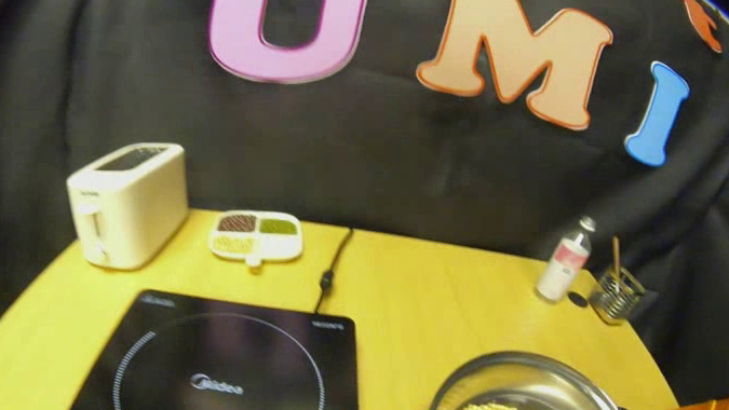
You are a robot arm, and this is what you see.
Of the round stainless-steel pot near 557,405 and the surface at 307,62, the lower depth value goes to the round stainless-steel pot near 557,405.
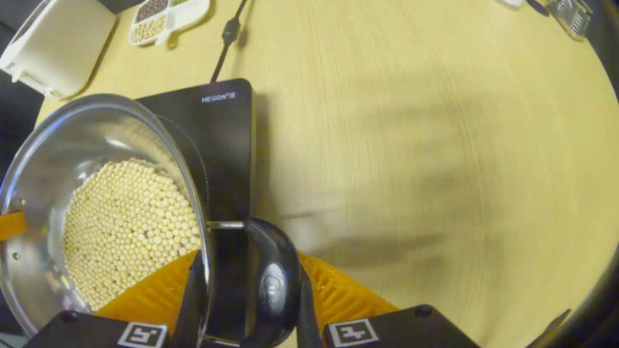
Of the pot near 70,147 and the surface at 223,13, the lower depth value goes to the pot near 70,147.
